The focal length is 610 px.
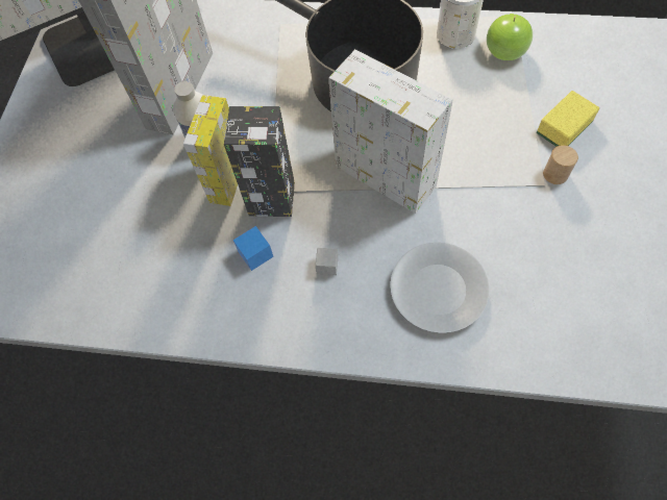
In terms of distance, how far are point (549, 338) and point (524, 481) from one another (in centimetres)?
63.6

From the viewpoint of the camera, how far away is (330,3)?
1.071 meters

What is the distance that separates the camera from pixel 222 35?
120.1 centimetres

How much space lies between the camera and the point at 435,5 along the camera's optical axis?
1540mm

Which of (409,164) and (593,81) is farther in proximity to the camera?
(593,81)

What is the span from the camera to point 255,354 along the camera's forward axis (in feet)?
2.976

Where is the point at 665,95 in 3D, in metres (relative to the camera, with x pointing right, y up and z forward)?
(0.593, 0.277, 1.084)

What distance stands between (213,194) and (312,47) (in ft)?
1.076

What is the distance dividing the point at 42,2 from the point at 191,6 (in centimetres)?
27.3

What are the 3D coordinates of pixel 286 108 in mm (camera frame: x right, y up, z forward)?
(-87, 258, 1109)

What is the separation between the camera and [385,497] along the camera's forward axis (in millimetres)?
1380

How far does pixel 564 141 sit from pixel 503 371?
0.412 m

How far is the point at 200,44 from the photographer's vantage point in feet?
3.675

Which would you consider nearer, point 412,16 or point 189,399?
point 412,16

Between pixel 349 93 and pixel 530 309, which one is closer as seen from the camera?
pixel 349 93

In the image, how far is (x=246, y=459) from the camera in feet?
4.694

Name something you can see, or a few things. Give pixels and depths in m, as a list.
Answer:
- pot [362, 31]: 1.150 m
- box [388, 129]: 0.857 m
- sponge [567, 120]: 1.023 m

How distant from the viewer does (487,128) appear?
1.067 metres
